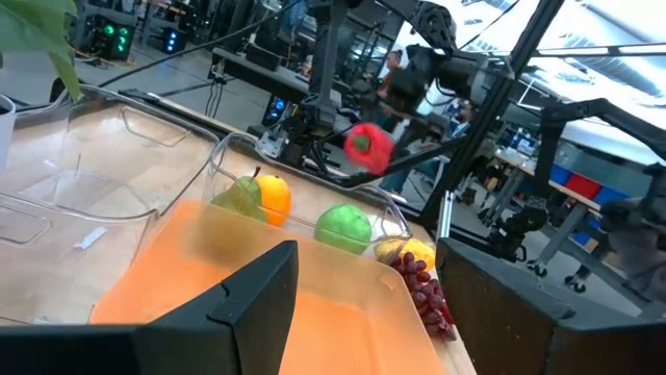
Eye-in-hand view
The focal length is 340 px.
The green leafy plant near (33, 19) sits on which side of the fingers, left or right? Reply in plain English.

Left!

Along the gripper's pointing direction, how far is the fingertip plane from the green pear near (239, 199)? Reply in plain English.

About 24.5 cm along the axis.

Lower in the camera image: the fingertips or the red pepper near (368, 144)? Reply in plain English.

The fingertips are lower in the camera image.

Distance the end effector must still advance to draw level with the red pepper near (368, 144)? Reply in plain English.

Something like 38.1 cm.

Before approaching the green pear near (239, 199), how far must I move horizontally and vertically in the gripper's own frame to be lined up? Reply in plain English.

Aligning the claw with the green pear near (239, 199) in gripper coordinates takes 11.5 cm to the left and 7.9 cm down.

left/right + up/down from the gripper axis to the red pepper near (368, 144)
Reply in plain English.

Move 3.6 cm to the right and 4.7 cm down.

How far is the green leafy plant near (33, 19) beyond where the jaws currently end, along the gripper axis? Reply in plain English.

Approximately 16.4 cm.

